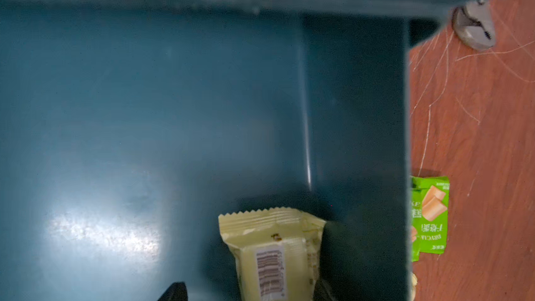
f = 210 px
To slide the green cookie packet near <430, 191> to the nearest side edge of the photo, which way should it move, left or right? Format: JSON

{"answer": "right"}

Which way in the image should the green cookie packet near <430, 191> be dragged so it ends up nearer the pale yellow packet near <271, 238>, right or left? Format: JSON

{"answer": "left"}

